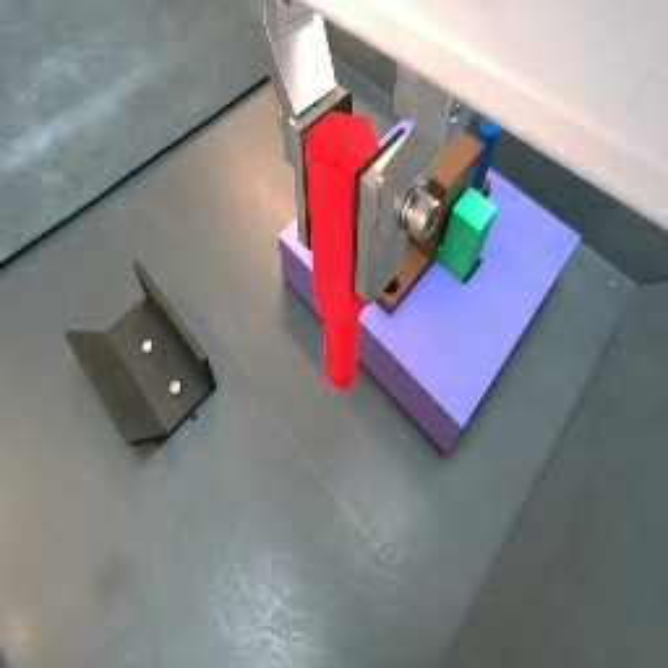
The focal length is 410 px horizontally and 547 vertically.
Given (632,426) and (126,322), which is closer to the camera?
(632,426)

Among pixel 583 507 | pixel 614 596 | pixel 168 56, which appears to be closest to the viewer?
pixel 614 596

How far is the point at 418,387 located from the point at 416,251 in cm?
10.6

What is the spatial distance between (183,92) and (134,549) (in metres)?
0.444

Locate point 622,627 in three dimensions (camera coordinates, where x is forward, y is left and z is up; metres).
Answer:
(0.259, -0.190, -0.142)

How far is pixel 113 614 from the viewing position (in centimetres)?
32.6

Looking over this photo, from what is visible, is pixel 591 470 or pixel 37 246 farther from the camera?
pixel 37 246

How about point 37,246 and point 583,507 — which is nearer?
point 583,507

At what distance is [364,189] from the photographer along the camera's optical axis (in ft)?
0.383

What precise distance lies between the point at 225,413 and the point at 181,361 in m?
0.064

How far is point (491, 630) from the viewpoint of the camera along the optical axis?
30.6cm

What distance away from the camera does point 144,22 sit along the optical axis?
530mm

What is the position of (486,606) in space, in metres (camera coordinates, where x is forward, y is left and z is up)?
(0.321, -0.127, -0.163)

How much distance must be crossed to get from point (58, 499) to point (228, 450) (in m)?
0.152

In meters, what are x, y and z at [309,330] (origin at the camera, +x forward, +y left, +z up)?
(0.441, 0.019, 0.003)

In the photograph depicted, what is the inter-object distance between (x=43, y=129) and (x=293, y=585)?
0.479 metres

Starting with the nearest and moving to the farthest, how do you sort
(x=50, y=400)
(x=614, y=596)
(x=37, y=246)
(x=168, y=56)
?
(x=614, y=596) < (x=50, y=400) < (x=37, y=246) < (x=168, y=56)

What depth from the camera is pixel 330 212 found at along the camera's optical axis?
0.131 metres

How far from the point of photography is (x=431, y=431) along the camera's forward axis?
0.382 meters

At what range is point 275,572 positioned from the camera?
0.342 m

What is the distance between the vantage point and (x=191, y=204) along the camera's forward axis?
51.3cm

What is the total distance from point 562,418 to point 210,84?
54.8 cm

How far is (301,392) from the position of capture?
1.344ft
